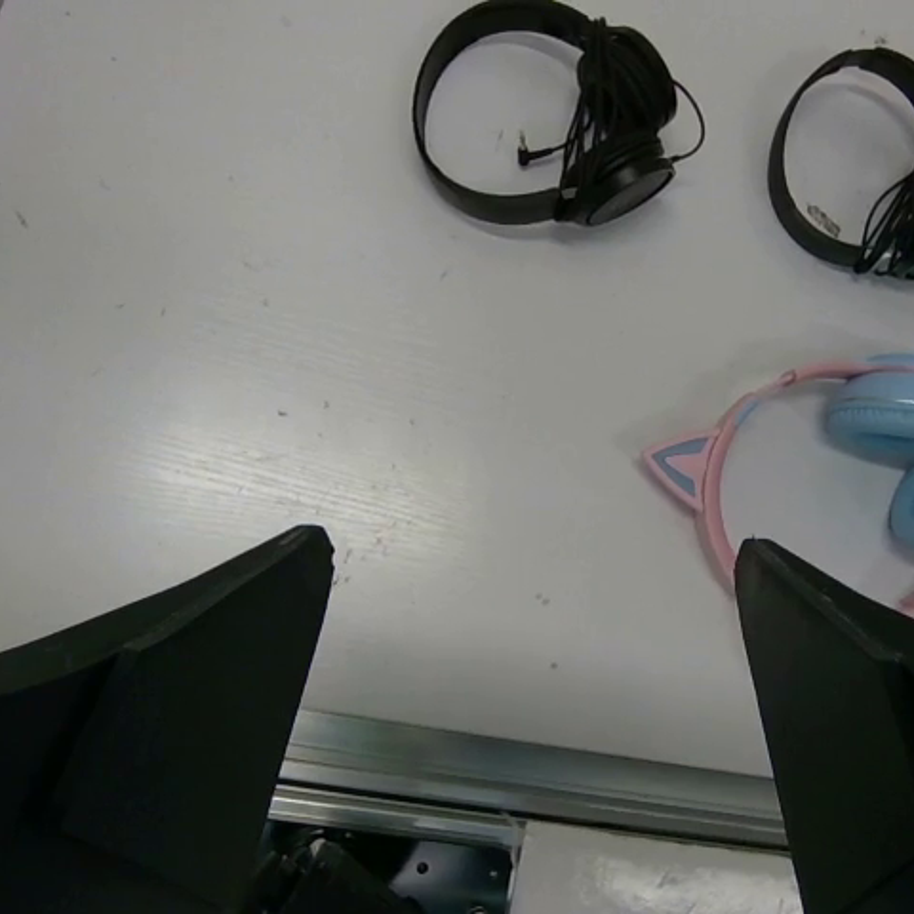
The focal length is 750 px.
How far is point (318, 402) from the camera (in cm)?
44.5
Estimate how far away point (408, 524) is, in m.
0.445
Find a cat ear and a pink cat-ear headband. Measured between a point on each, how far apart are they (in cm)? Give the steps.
Cat ear: at (676, 461), depth ≈ 46.0 cm
Pink cat-ear headband: at (905, 408), depth ≈ 44.4 cm
Difference across the image ≈ 13.8 cm
Depth difference = 46.0 - 44.4 = 1.6 cm
Straight-line distance = √(difference across the image² + depth difference²) = √(13.8² + 1.6²) = 13.9 cm
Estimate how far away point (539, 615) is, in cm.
45.3
